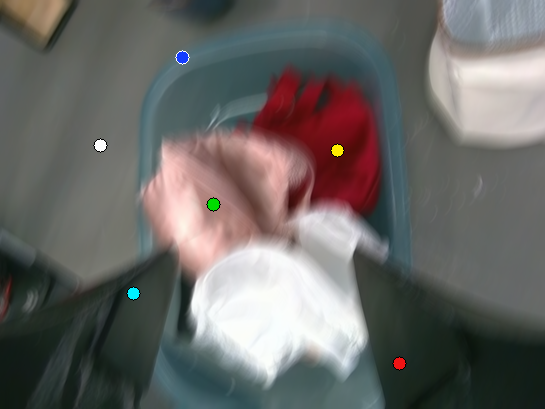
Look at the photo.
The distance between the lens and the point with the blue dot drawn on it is 33.7 cm.
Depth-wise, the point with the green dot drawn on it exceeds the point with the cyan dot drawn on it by 18.1 cm.
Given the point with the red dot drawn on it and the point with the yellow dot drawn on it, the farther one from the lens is the point with the yellow dot drawn on it.
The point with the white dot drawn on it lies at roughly 45.1 cm from the camera.
